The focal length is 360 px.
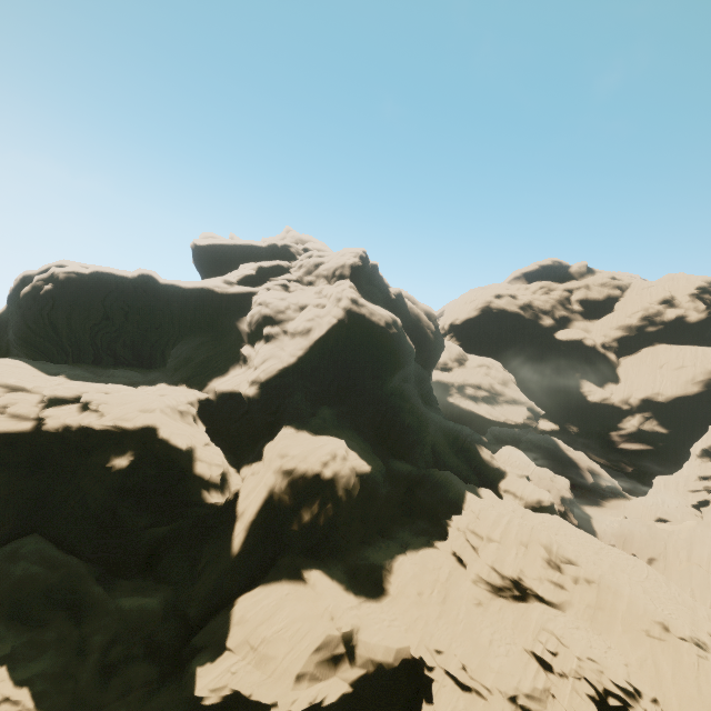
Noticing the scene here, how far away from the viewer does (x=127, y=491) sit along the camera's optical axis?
2417cm

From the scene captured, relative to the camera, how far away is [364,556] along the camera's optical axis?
1058 inches

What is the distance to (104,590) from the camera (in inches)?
884

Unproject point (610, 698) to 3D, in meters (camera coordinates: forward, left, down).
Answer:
(17.94, -12.86, 17.29)

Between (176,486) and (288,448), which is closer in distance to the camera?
(176,486)

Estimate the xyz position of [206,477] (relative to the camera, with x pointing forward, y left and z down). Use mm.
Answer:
(25062, 10534, 8576)

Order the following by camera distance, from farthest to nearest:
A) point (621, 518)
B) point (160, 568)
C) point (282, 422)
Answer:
1. point (621, 518)
2. point (282, 422)
3. point (160, 568)

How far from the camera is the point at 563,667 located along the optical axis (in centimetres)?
1914

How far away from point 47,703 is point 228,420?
809 inches

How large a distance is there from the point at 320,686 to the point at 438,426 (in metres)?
35.8

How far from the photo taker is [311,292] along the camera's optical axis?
4875cm

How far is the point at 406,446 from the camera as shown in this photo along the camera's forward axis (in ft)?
131

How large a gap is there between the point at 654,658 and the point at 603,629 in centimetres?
254

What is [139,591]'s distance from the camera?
23875mm

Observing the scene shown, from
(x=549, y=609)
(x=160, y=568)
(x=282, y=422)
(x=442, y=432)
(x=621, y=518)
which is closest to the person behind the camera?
(x=549, y=609)

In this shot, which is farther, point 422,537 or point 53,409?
point 422,537

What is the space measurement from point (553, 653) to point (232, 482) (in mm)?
23566

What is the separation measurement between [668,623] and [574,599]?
4.73m

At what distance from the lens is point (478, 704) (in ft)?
58.7

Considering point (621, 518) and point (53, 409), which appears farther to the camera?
point (621, 518)

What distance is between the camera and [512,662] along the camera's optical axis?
63.5ft

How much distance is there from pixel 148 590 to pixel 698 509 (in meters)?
84.4

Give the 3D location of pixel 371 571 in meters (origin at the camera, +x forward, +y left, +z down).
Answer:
(25.81, -1.17, 15.69)
